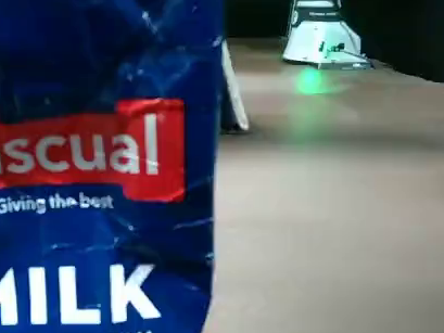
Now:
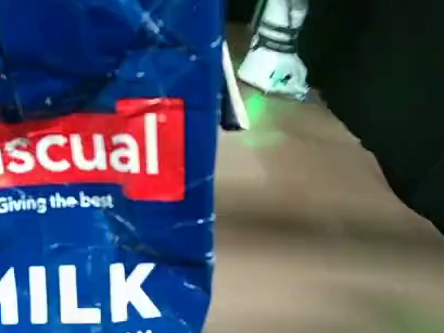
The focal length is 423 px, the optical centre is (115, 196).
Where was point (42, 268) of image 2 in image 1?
moved
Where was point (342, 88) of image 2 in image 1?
[407, 43]
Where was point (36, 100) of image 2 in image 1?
moved
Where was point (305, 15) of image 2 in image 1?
out of view
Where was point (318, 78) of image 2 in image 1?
[375, 46]
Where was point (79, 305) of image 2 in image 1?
moved
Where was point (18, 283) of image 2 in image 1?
moved
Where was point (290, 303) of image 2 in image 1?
[421, 193]
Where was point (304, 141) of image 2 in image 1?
[378, 89]
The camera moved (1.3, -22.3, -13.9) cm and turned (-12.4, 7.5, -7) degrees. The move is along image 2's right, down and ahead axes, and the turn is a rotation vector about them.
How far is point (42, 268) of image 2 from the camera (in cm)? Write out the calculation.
Same point in image 1: it moved, so can't triangulate
Depth ~ 8.8 cm
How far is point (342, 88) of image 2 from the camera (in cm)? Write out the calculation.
Same point in image 1: (407, 43)
Lens distortion: small
With the camera's turn undone = (407, 43) rotated by (12.4, -7.5, 7) degrees = (376, -17)
Parallax in y = -17 - 88 = -105 px
Pixels from centre = -17 - 196 = -213 px
Depth = (focal length * move down - pixels from centre * move ahead) / parallax = (423 * (-22.3) - (-213) * (-13.9)) / (-105) = (-9432.9 - 2960.7) / (-105) = -12393.6 / (-105) = 118.0 cm
